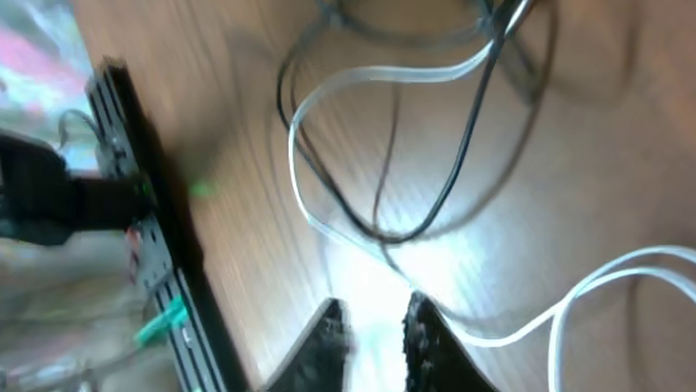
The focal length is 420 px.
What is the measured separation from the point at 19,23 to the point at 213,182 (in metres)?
0.70

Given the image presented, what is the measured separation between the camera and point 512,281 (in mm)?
257

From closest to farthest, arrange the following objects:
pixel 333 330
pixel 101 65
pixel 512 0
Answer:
pixel 333 330 < pixel 512 0 < pixel 101 65

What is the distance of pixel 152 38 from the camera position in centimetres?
50.6

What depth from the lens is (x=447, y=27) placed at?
0.938ft

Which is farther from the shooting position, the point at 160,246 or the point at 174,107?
the point at 174,107

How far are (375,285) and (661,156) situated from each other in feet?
0.65

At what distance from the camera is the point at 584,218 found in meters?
0.23

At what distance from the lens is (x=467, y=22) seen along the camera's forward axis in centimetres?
27.8

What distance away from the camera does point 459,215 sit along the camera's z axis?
0.28 m

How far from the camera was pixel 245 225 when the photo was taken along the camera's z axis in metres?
0.40

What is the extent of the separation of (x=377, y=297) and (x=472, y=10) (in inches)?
8.40

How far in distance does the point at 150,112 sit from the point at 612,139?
0.48 meters

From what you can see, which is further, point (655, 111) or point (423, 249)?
point (423, 249)

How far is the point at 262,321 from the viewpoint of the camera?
384 millimetres

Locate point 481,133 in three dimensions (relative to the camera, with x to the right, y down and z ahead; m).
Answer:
(0.088, -0.041, 0.270)

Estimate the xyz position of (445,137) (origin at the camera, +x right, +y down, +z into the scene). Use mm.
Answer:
(67, -40, 285)

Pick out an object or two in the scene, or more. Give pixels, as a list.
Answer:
- white cable (566, 303)
